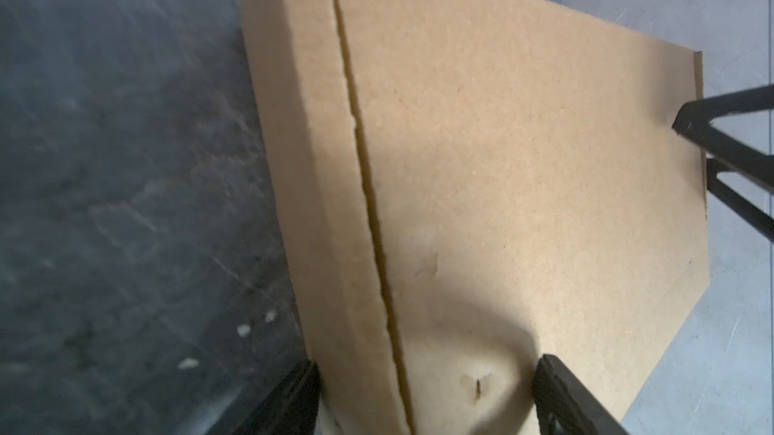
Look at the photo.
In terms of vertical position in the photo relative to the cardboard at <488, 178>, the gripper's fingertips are further down.
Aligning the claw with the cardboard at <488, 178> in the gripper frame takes 1.7 centimeters to the right and 5.6 centimeters up.
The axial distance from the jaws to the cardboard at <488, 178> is 1.5 centimeters.
